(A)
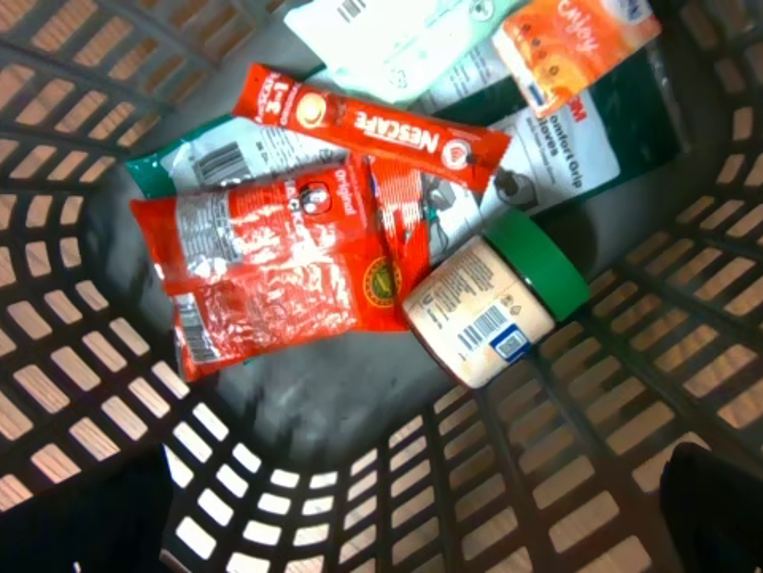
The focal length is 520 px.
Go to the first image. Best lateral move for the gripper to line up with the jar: right.
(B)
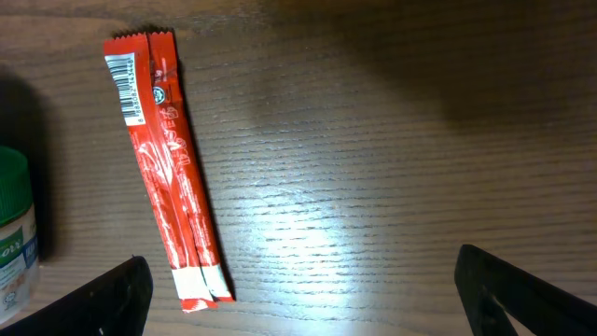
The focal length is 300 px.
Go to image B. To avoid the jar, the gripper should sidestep right.
